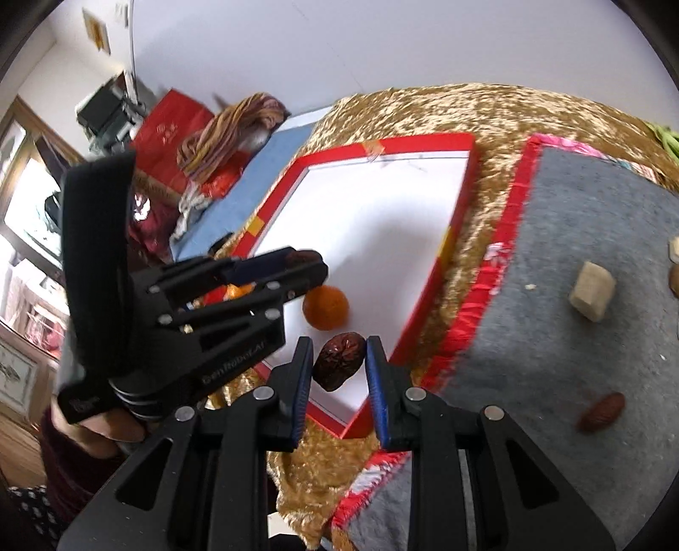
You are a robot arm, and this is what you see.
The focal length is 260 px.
If I'm looking through this camera, how far away is pixel (191, 323)? Tell me briefly.

Depth: 109 mm.

If I'm looking through this camera, how far away is pixel (324, 213)? Tell me briefly.

Depth: 293 mm.

If I'm looking through this camera, how far away is pixel (459, 120)? Tell me briefly.

Depth: 231 mm.

If I'm looking through this camera, how far away is pixel (157, 169)? Tell me briefly.

Depth: 591 mm.

If I'm looking through this camera, how far away is pixel (274, 373)? Tell me briefly.

Depth: 94 mm.

If I'm looking through this camera, how far away is pixel (409, 103)? Tell me briefly.

Depth: 292 mm.

Guess how far pixel (547, 388) is from the lens. Tell me briefly.

Somewhere near 101 mm.

Measure pixel (459, 120) to pixel (274, 373), straight line. Tell me briefly.

Somewhere around 302 mm.

